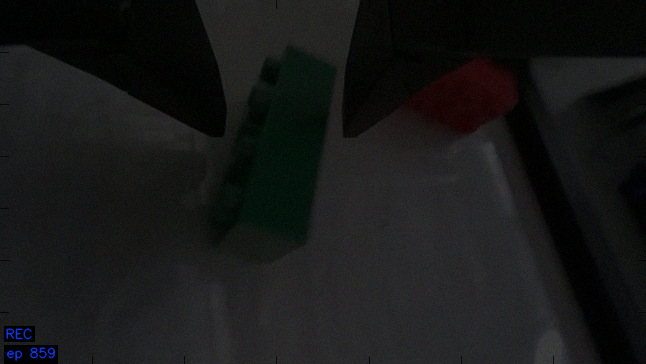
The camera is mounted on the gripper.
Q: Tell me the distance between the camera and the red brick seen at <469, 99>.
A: 0.17m
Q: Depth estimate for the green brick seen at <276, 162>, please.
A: 0.10m
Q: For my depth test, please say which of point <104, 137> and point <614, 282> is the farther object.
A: point <614, 282>
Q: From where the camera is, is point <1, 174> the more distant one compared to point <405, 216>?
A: no
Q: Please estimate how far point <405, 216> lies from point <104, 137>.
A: 0.12m
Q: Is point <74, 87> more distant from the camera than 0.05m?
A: yes
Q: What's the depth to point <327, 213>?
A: 0.14m
